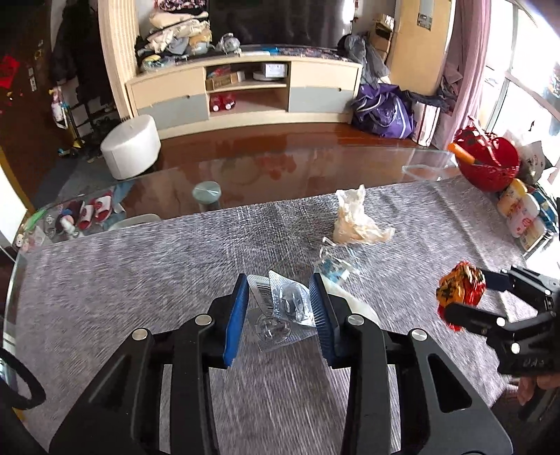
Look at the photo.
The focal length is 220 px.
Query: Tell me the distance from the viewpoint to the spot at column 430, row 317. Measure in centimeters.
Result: 18.8 cm
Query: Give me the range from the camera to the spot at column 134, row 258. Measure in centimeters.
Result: 22.1 cm
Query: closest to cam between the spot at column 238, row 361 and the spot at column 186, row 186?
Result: The spot at column 238, row 361
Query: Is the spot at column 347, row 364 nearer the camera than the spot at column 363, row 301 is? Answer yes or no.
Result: Yes
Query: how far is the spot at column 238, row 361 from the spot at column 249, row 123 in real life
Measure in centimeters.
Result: 134.7 cm
